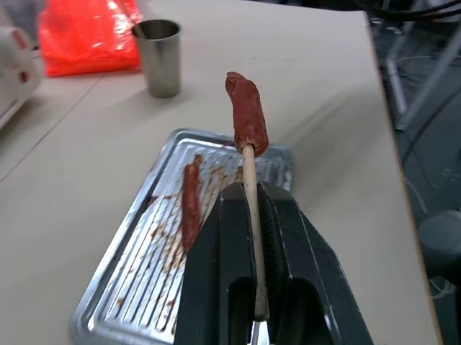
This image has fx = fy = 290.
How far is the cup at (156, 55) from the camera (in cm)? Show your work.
Actual size ≈ 10.7 cm
Endpoints: (156, 19), (156, 97)
Size in the image = 97 − 19 = 78 px
Depth = focal length × actual size / size in the image = 290 × 10.7 / 78 = 39.8 cm
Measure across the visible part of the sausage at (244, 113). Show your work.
Actual size ≈ 1.3 cm
Endpoints: (233, 115), (262, 111)
Size in the image = √((262 − 233)² + (115 − 111)²) = 29 px
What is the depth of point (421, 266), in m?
0.245
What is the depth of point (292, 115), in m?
0.375
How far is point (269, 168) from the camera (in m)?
0.306
